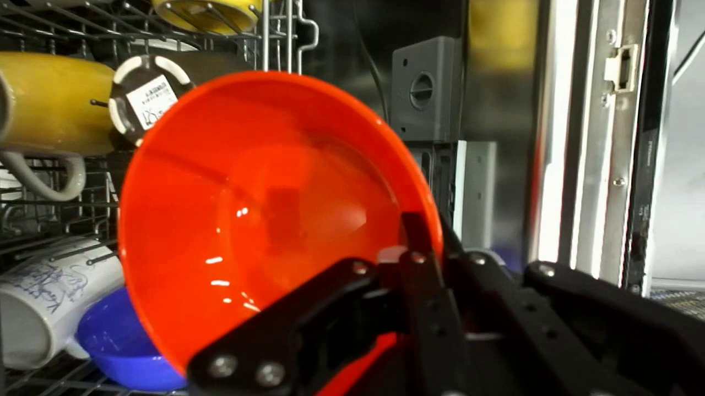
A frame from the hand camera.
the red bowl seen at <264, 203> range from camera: 19.9 cm
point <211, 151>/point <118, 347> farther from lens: point <118, 347>
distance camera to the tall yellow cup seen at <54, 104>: 29.4 cm
